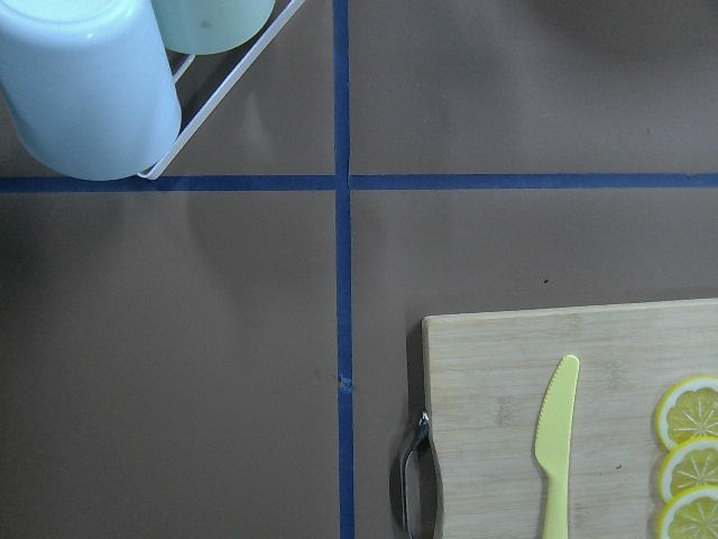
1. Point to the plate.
There isn't a plate in this view.
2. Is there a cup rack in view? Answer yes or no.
Yes
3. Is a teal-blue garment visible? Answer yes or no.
No
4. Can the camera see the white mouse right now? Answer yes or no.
No
